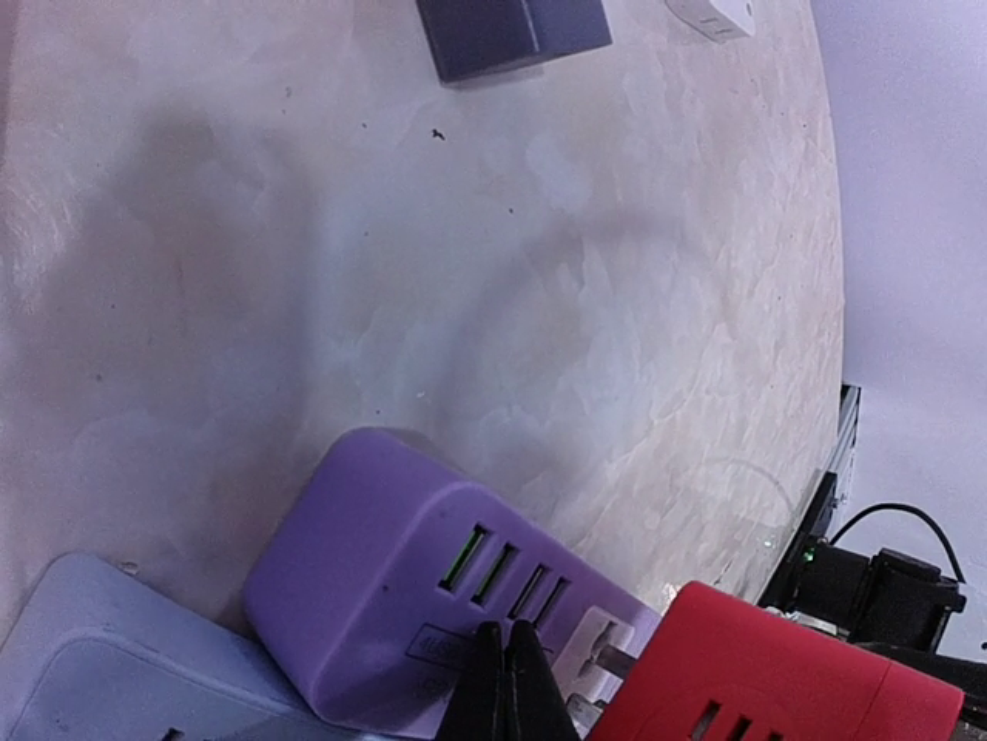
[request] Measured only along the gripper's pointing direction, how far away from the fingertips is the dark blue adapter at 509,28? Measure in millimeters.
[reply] About 39 mm
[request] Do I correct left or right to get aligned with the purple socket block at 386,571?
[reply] Left
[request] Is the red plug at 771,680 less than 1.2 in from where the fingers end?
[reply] No
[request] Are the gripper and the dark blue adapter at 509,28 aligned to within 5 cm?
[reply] No
